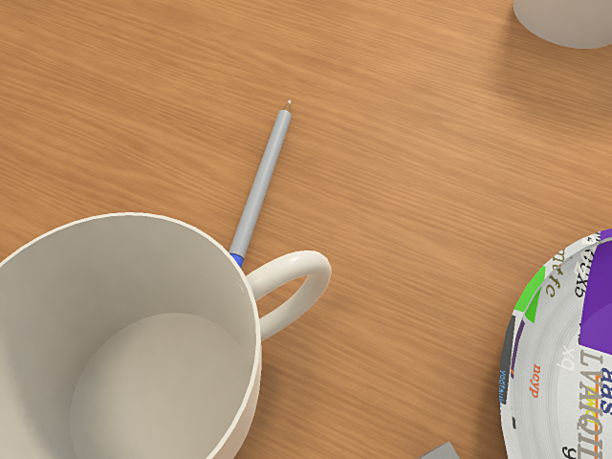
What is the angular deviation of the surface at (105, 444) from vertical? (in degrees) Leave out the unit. 90
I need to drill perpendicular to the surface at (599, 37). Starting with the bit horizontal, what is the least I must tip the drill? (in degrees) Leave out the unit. 0
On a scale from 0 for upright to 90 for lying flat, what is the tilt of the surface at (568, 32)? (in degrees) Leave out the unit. 0
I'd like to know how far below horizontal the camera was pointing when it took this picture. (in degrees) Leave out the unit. 59
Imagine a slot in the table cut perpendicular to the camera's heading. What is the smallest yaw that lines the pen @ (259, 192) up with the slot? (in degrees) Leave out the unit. 77
